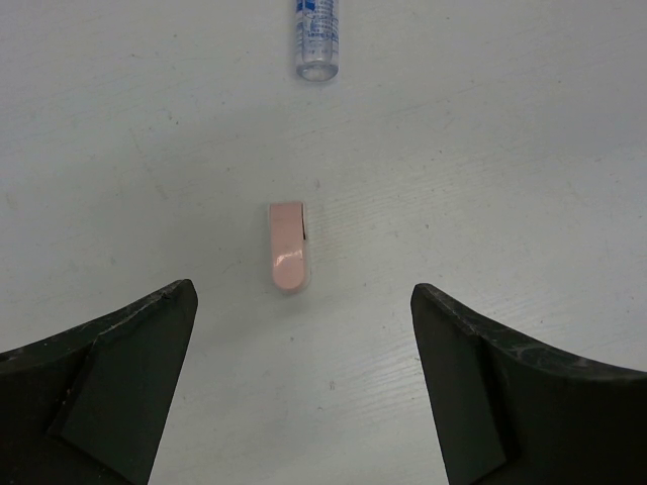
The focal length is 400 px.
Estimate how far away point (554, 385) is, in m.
0.061
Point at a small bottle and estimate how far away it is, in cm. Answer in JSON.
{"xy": [315, 35], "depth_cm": 28.9}
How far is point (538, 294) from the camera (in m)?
0.296
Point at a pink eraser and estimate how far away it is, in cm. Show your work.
Position in the image: (287, 258)
Edge pixels: (286, 202), (290, 291)
Apparent size = √((290 − 286)² + (291 − 202)²) = 89 px
Actual size ≈ 6.2 cm
Distance = focal length × actual size ÷ apparent size = 400 × 6.2 ÷ 89 = 27.9 cm
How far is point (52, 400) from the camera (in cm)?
7.1
